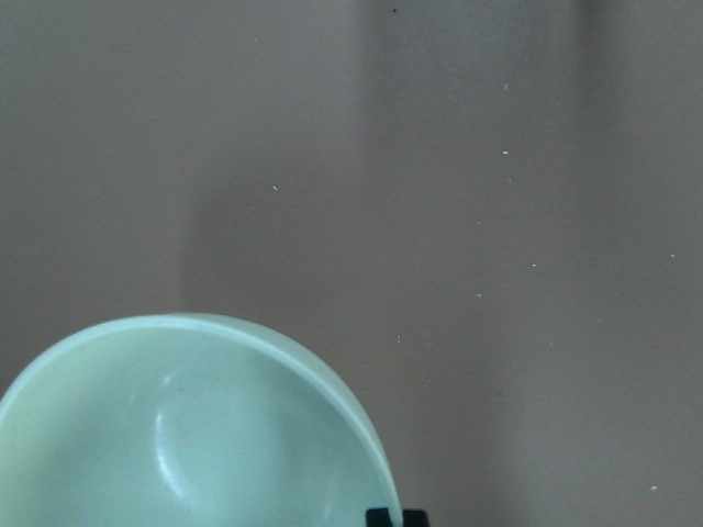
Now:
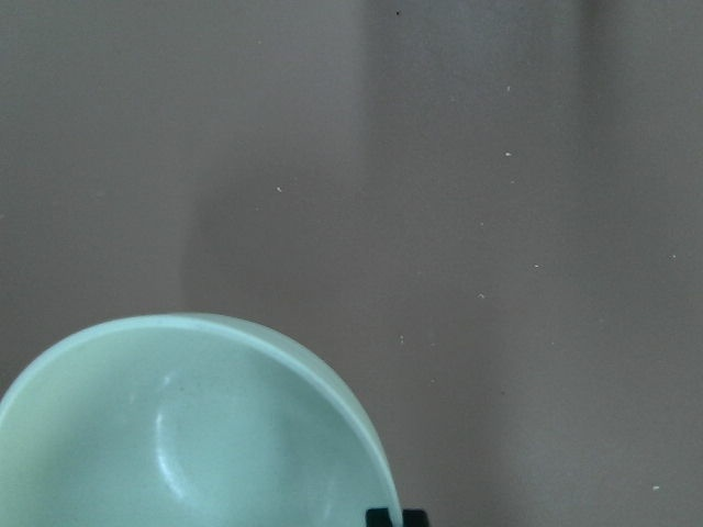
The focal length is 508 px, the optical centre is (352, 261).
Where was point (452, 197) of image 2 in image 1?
[449, 196]
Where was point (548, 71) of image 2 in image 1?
[546, 69]
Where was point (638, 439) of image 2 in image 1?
[636, 439]
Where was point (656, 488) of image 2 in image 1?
[654, 488]
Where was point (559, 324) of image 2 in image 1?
[557, 323]
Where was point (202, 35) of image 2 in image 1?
[198, 34]
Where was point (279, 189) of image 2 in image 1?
[276, 188]
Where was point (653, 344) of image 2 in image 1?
[651, 343]
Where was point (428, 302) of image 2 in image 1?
[426, 301]
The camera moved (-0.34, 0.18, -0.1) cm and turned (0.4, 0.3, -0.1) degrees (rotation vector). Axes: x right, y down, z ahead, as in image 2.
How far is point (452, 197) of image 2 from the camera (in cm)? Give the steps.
In image 1: (449, 196)
Lens distortion: small
Corrected for the turn = (449, 196) rotated by (-0.4, -0.3, 0.1) degrees = (446, 200)
Disparity in x = 446 - 452 = -6 px, too small to triangulate
Depth ≈ 29.3 cm
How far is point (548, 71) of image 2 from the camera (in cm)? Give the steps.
In image 1: (546, 69)
Lens distortion: small
Corrected for the turn = (546, 69) rotated by (-0.4, -0.3, 0.1) degrees = (543, 74)
Disparity in x = 543 - 548 = -5 px, too small to triangulate
Depth ≈ 28.3 cm
